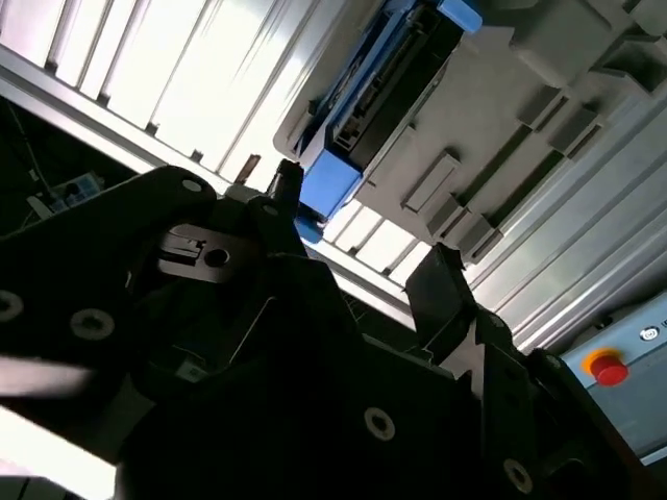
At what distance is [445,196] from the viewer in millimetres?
345

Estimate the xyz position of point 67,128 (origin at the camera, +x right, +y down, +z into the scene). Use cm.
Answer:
(-21.0, -9.4, 32.3)

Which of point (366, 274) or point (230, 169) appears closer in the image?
point (230, 169)

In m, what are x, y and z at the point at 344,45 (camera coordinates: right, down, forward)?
(0.009, -0.144, 0.292)

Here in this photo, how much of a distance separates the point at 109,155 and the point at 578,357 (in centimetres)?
47.0

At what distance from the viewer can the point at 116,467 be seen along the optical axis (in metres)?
0.05

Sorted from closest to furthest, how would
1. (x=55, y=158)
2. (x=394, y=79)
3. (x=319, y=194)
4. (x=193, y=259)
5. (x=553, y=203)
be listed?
(x=193, y=259) < (x=394, y=79) < (x=319, y=194) < (x=553, y=203) < (x=55, y=158)

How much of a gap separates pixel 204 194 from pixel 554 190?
13.42 inches

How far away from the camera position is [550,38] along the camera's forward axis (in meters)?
0.17

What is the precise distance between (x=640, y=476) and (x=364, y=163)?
0.14 m

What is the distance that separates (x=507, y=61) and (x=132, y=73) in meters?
0.28

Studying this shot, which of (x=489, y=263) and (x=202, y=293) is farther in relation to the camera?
(x=489, y=263)

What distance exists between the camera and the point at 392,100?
0.553ft

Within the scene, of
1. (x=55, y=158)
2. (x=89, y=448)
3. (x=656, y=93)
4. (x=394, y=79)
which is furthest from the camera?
(x=55, y=158)

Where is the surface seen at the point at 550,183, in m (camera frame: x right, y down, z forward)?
(0.189, -0.055, 0.353)

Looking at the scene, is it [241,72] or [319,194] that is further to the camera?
[241,72]

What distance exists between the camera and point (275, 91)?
0.31m

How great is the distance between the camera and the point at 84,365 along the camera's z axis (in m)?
0.06

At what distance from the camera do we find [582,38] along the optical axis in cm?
16.5

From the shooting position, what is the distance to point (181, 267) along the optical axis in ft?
0.32

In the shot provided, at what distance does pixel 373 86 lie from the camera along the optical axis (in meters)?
0.17

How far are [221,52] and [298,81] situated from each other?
0.06 meters

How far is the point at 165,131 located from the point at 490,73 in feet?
0.83
